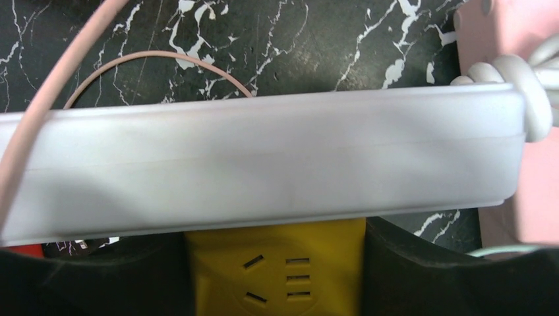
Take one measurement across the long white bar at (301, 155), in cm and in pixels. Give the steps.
Physical size: about 12.6 cm
Edges: (23, 178), (524, 138)
Size in pixels = sqrt((524 - 23)^2 + (178 - 138)^2) = 503 px
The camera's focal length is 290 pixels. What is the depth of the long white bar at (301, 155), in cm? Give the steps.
Distance from the camera = focal length * physical size / size in pixels = 290 * 12.6 / 503 = 7.3 cm
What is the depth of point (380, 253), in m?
0.079
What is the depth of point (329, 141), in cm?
7.1
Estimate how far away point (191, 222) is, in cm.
7.3
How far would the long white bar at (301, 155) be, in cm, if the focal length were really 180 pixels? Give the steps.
Distance from the camera = focal length * physical size / size in pixels = 180 * 12.6 / 503 = 4.5 cm
